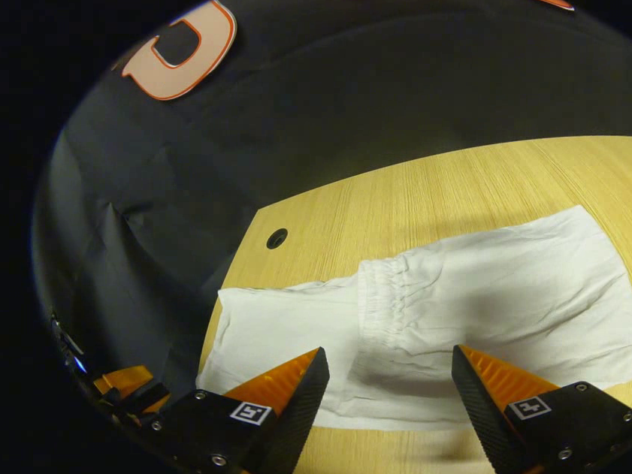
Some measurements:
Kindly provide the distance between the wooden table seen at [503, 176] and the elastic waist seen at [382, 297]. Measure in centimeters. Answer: 28.8 cm
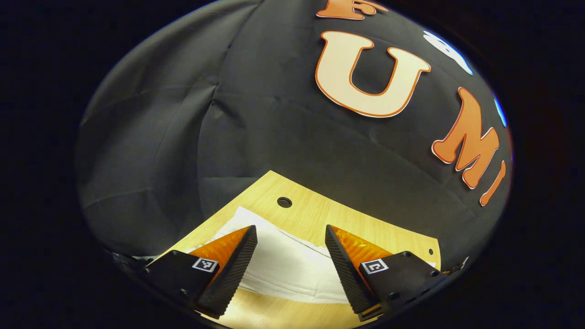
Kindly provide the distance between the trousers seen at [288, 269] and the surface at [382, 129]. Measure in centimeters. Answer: 47.7 cm
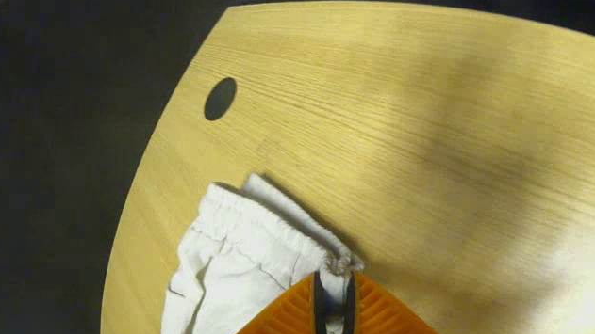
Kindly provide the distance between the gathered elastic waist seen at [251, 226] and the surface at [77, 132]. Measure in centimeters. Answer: 33.0 cm
